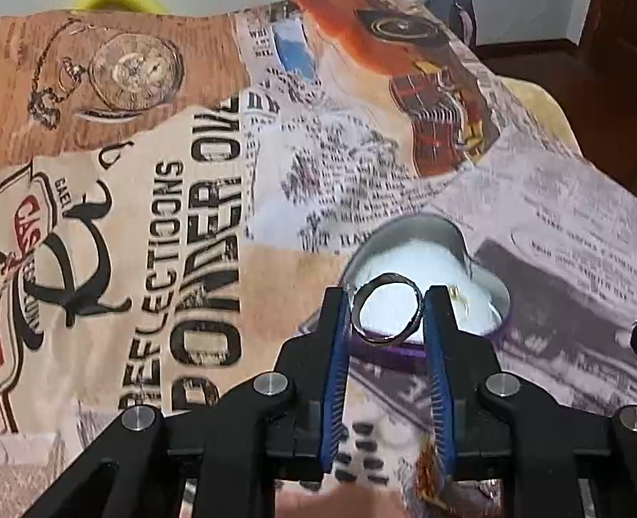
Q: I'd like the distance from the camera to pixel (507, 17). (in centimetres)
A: I'd estimate 158.8 centimetres.
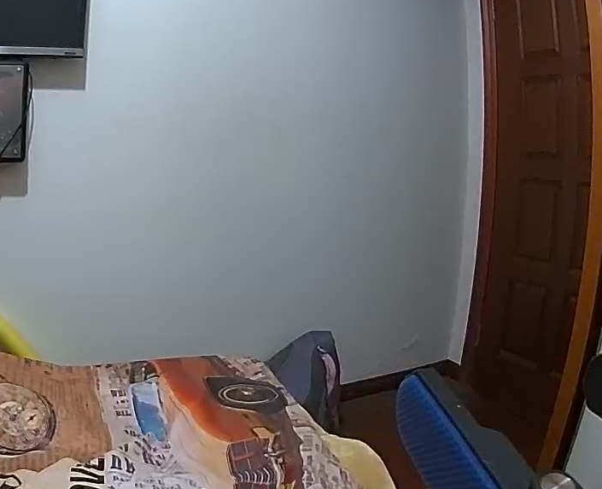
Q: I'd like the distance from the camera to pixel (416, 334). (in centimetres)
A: I'd estimate 234.1 centimetres.
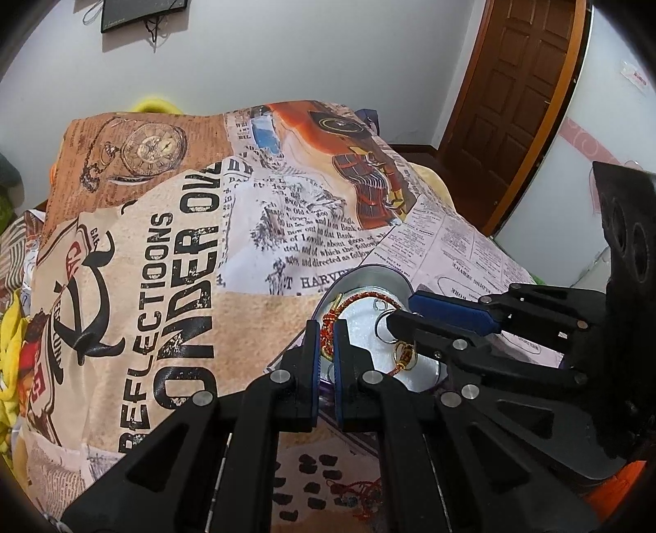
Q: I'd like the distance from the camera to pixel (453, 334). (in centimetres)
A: I'd estimate 10.6 centimetres.
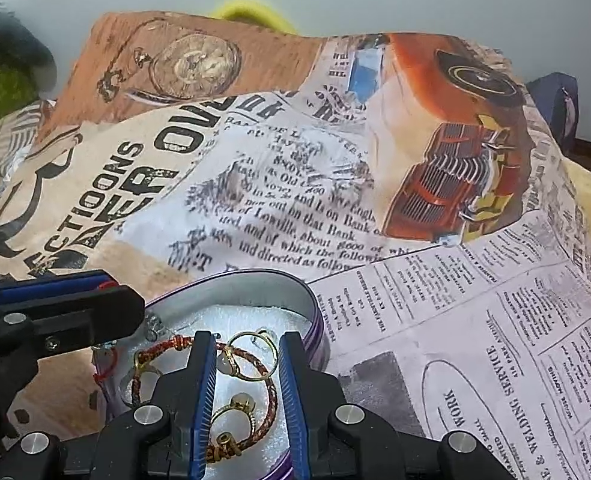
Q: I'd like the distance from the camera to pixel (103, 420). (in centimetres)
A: I'd estimate 14.6 centimetres.
